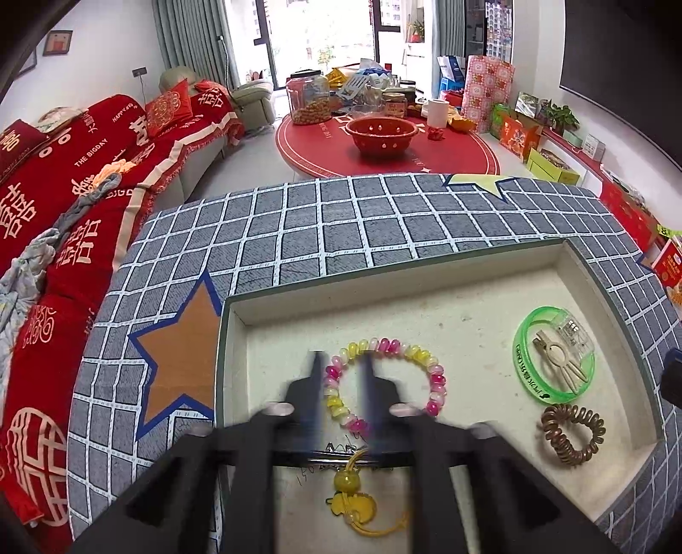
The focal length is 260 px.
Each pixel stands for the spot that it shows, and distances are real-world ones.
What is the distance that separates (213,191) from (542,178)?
2.211m

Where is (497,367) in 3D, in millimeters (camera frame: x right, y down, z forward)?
(102, 50, 148)

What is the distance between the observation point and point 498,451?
0.054 m

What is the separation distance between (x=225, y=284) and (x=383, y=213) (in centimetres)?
16.7

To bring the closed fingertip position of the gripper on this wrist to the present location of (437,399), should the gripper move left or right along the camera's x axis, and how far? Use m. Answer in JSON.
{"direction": "right", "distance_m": 0.055}

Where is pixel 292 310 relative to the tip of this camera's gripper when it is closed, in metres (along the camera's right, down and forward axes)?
(-0.035, -0.022, 0.044)

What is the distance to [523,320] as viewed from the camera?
0.167 metres

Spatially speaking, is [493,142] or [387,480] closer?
[387,480]

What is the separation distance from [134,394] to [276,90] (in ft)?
15.595

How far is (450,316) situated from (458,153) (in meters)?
0.636

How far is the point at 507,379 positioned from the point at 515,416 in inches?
1.02

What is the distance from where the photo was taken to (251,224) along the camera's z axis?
266mm

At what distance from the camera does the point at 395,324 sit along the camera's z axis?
0.176 meters

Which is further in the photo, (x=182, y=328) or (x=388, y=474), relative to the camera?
(x=182, y=328)

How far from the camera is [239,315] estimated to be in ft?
0.558

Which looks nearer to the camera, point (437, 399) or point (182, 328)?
point (437, 399)

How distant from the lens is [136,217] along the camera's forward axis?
2.312 feet

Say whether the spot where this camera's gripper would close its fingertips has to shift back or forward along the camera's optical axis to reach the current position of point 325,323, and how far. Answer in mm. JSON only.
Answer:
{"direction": "forward", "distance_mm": 50}

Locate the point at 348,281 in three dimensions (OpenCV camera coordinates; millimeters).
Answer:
(2, -7, 168)

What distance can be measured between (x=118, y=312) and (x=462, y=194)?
1.362 ft

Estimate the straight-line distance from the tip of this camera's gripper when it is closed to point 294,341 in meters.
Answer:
0.055

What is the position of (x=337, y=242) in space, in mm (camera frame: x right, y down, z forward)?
(-6, -44, 233)

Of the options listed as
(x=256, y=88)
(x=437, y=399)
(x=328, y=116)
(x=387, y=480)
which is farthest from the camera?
(x=256, y=88)

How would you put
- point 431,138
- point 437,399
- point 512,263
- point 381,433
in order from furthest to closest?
point 431,138 > point 512,263 > point 437,399 > point 381,433

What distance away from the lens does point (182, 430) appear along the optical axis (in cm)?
13.8

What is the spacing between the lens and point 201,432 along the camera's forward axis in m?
0.064

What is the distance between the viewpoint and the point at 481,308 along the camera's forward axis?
0.177 meters
